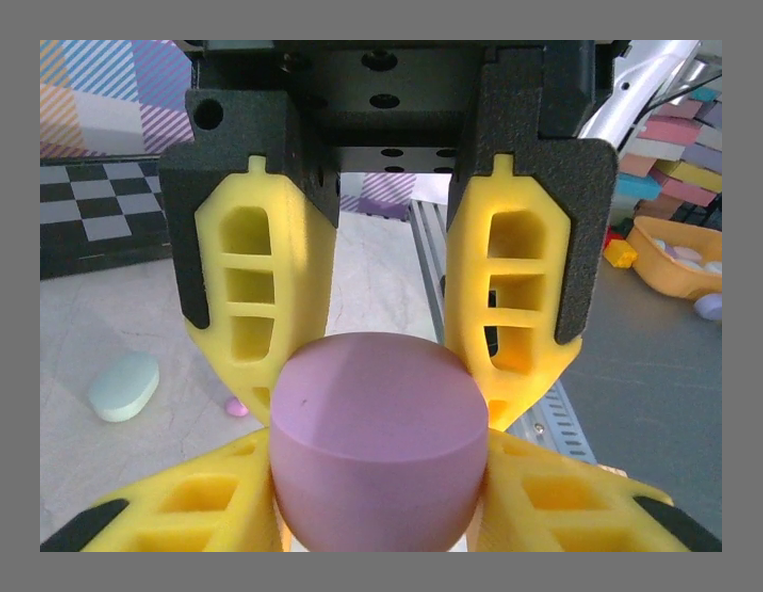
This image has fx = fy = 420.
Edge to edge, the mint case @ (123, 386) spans 42 mm.
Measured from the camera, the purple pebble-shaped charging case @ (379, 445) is 62 mm away.
